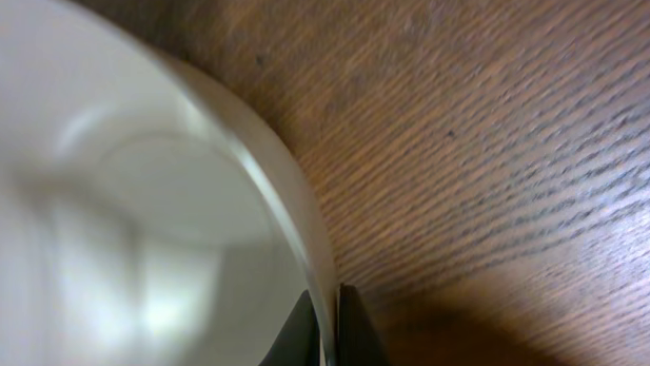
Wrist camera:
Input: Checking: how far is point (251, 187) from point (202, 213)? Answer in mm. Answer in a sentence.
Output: The 3D distance between point (251, 187) and point (202, 213) comes to 26 millimeters.
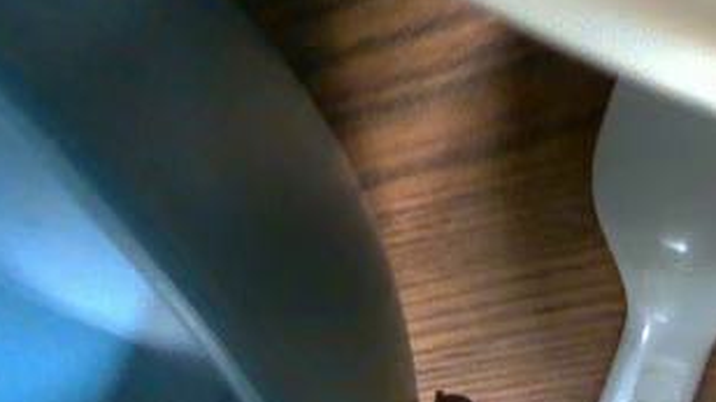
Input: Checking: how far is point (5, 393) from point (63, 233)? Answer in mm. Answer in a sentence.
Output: The 3D distance between point (5, 393) and point (63, 233) comes to 42 millimeters.
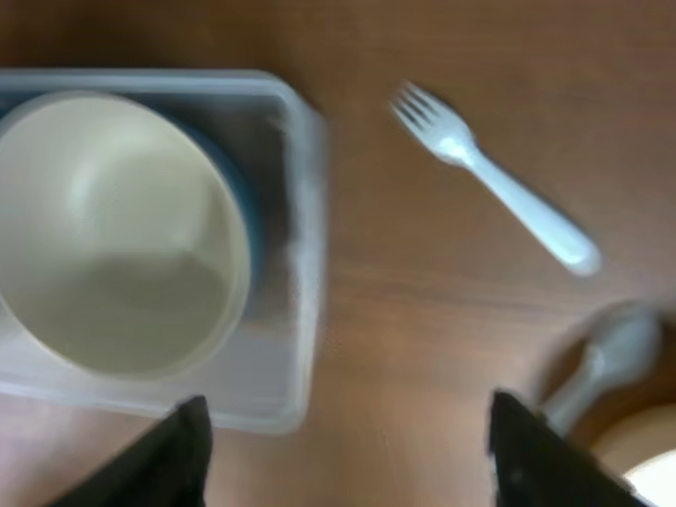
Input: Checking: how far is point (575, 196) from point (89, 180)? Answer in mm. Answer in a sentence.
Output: The 3D distance between point (575, 196) and point (89, 180) comes to 330 millimeters.
